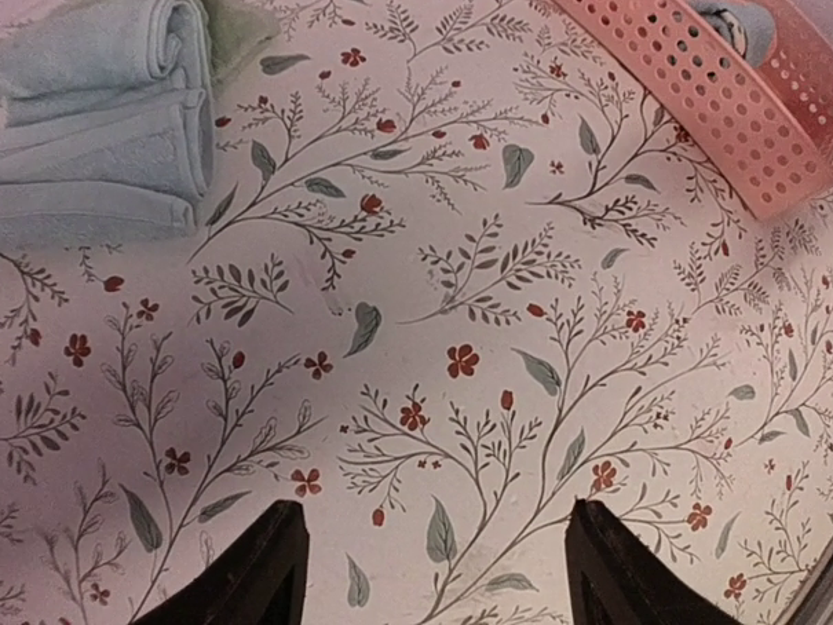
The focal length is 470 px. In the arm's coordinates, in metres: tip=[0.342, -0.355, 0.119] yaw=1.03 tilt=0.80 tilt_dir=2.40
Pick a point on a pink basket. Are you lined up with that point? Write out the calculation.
Pink basket: pixel (778, 123)
Going straight down, the gripper lands at: (388, 484)
Offset right in the image ≈ 0.232 m
Offset up in the image ≈ 0.195 m
Image right, in the arm's axes = (cos(yaw), sin(yaw)) = (cos(1.03), sin(1.03)) = (0.515, 0.857)
Image up, in the arm's axes = (-sin(yaw), cos(yaw)) = (-0.857, 0.515)
Move = offset right × image right + offset up × image up = 0.232 × (0.515, 0.857) + 0.195 × (-0.857, 0.515) = (-0.048, 0.299) m
Target = tip + move = (0.342, -0.355) + (-0.048, 0.299) = (0.294, -0.056) m
Distance to move = √((-0.048)² + 0.299²) = 0.303 m
Lined up (within 0.02 m)? 0.303 ≥ 0.02, so no
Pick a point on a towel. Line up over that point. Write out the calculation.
Towel: pixel (748, 26)
Going straight down, the gripper lands at: (388, 484)
Offset right in the image ≈ 0.260 m
Offset up in the image ≈ 0.304 m
Image right, in the arm's axes = (cos(yaw), sin(yaw)) = (cos(1.03), sin(1.03)) = (0.515, 0.857)
Image up, in the arm's axes = (-sin(yaw), cos(yaw)) = (-0.857, 0.515)
Move = offset right × image right + offset up × image up = 0.260 × (0.515, 0.857) + 0.304 × (-0.857, 0.515) = (-0.127, 0.379) m
Target = tip + move = (0.342, -0.355) + (-0.127, 0.379) = (0.215, 0.024) m
Distance to move = √((-0.127)² + 0.379²) = 0.400 m
Lined up before moving (within 0.02 m)? 0.400 ≥ 0.02, so no
